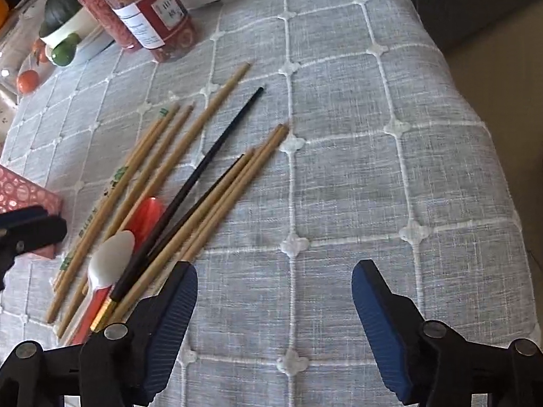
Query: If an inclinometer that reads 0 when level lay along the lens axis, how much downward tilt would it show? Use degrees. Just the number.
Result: 62
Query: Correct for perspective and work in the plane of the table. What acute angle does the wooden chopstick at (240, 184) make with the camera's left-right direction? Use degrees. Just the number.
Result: 52
